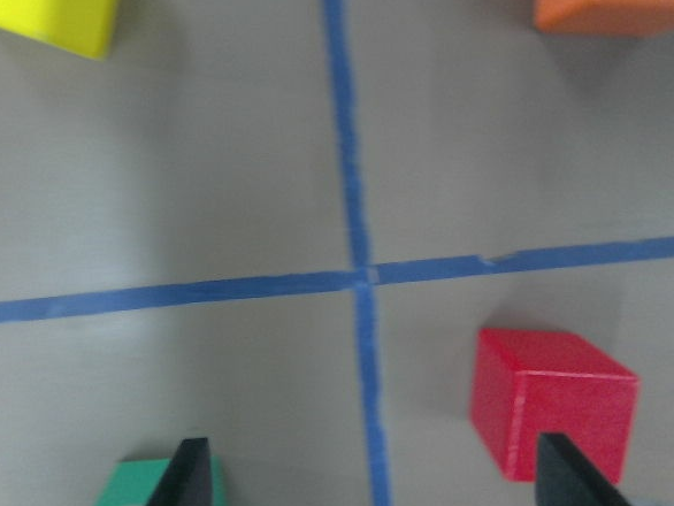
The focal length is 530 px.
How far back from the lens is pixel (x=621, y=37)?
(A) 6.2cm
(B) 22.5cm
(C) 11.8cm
B
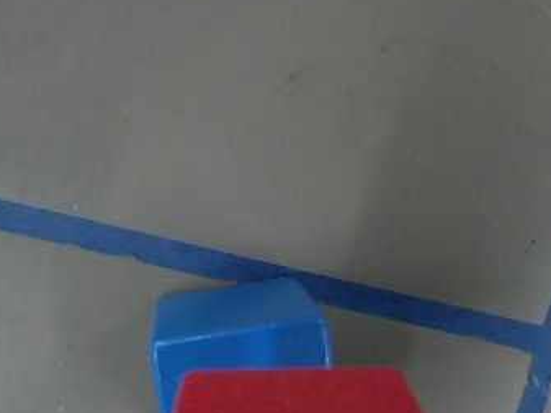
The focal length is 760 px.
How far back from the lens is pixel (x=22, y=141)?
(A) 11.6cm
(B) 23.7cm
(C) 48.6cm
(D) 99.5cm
B
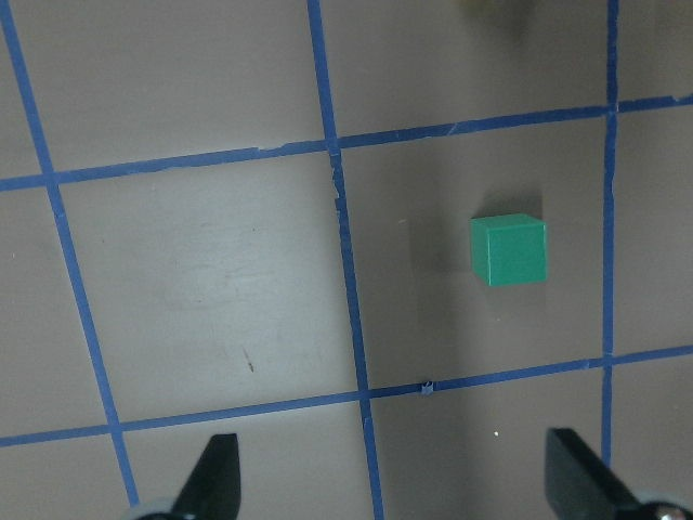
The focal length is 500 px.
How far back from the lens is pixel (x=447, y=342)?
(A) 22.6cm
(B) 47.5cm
B
